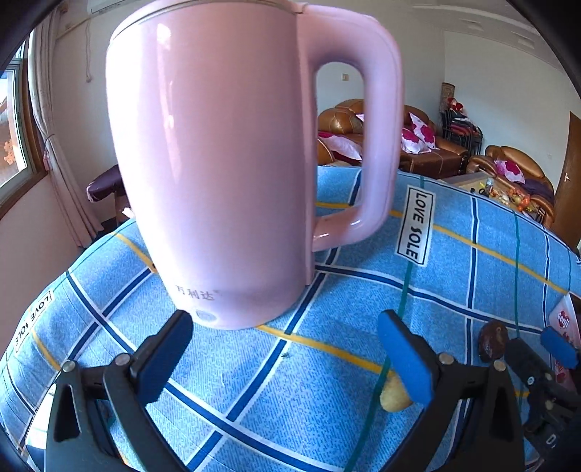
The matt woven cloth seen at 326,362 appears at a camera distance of 0.134 metres.
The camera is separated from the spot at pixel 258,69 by 0.072 metres.
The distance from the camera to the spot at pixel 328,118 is 1.951 metres.
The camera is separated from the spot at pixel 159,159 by 0.084 metres.
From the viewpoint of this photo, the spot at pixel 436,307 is 0.157 metres away.
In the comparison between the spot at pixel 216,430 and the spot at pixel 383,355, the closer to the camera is the spot at pixel 216,430.
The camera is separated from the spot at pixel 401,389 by 0.100 metres.
